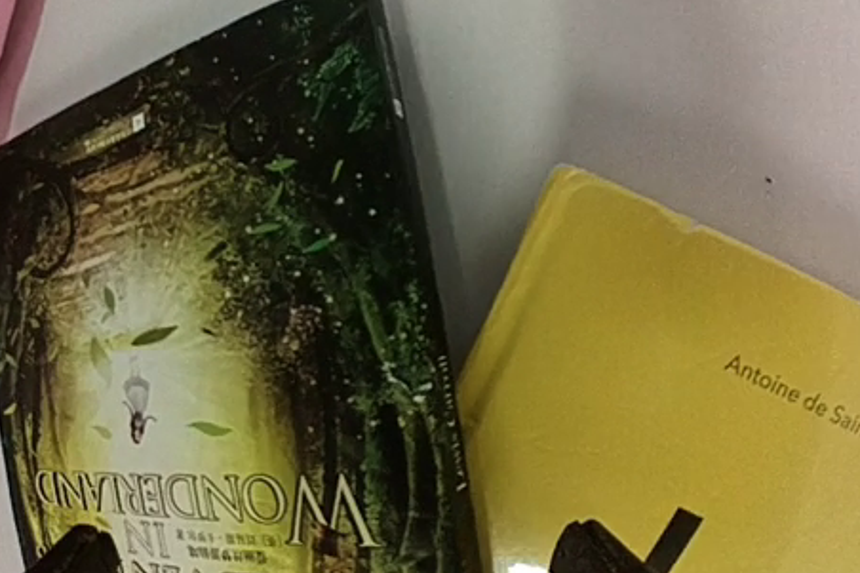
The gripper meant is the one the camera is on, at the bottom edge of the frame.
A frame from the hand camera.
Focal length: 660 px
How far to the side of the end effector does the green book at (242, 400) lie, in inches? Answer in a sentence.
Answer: I need to move sideways to line up with the green book at (242, 400), and the move is 1.0 inches left.
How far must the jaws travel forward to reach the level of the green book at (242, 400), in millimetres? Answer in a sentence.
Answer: Projected onto the approach axis, the distance from the fingertips to the green book at (242, 400) comes to 49 millimetres.
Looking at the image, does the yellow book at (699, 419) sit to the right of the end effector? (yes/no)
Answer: Yes
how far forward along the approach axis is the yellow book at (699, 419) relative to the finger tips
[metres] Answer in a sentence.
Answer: Projected onto the approach axis, the distance from the fingertips to the yellow book at (699, 419) comes to 0.023 metres.
